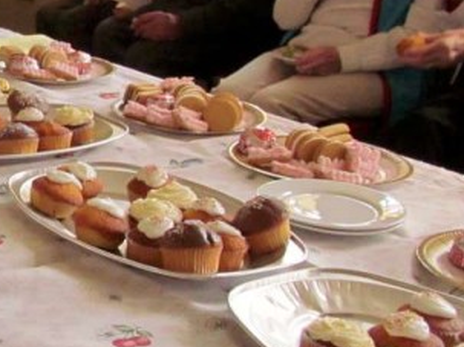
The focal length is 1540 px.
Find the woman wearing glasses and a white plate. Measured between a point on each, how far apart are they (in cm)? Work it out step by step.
Woman wearing glasses: pixel (368, 0), depth ≈ 349.3 cm
White plate: pixel (120, 190), depth ≈ 203.2 cm
Offset across the image ≈ 68.2 cm
Depth offset = 349.3 - 203.2 = 146.1 cm
Distance = √(offset across the image² + depth offset²) = √(68.2² + 146.1²) = 161.2 cm
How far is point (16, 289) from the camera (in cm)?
170.3
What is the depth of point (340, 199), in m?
2.037
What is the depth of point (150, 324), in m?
1.652
